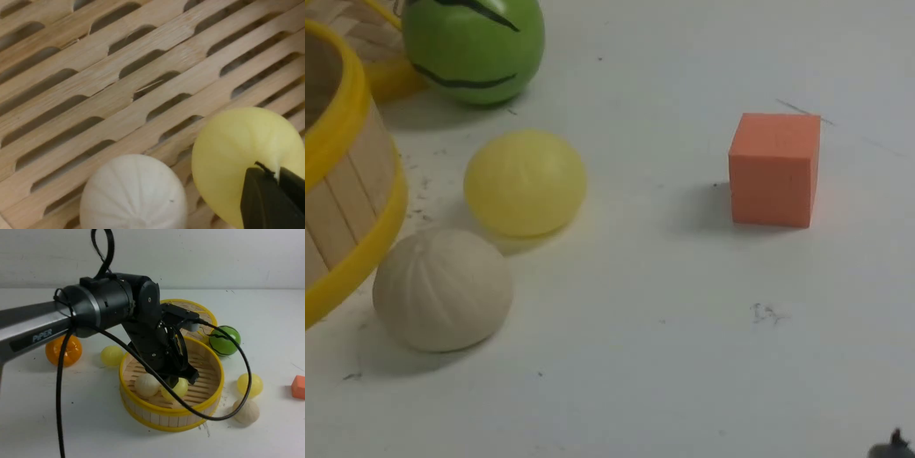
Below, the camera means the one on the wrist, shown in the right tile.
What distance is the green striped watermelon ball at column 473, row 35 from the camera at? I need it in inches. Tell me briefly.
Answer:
16.1 inches from the camera.
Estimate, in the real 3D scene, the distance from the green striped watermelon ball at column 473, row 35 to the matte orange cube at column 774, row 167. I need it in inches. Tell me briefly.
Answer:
About 7.2 inches.
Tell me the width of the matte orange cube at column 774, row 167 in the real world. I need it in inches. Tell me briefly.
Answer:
Approximately 1.4 inches.
